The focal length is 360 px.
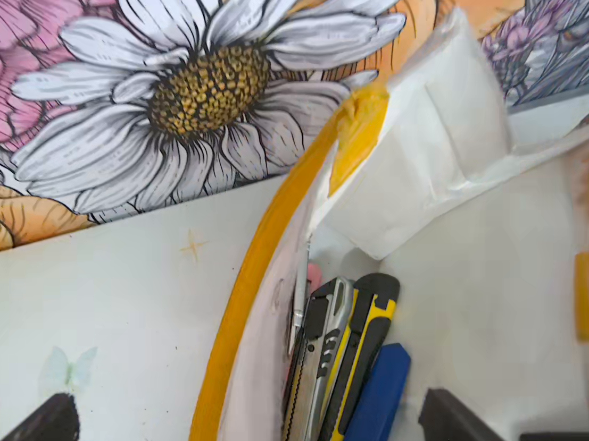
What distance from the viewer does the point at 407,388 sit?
1.024ft

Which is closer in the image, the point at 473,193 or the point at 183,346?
the point at 473,193

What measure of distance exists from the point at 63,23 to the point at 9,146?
0.11 m

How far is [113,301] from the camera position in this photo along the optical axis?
32.3 centimetres

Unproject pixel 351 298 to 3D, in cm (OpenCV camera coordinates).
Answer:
(5.2, 6.9, 35.2)

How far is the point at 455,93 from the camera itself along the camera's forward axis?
18.4cm

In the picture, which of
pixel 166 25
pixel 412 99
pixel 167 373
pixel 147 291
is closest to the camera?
pixel 412 99

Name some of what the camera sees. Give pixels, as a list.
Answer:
- pouch [490, 300]

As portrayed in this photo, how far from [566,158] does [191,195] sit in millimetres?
317

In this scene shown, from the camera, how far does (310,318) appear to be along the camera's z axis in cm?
34.1

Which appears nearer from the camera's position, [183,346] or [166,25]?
[166,25]

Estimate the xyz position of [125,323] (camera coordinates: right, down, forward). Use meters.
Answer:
(-0.157, 0.089, 0.316)

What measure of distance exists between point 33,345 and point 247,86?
0.934 ft

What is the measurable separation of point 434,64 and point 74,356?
0.34 meters

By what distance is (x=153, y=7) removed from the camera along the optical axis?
0.21 metres

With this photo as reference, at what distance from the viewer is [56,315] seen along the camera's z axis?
310mm

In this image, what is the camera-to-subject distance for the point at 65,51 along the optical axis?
0.21 metres

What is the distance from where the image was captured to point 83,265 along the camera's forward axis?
0.33m
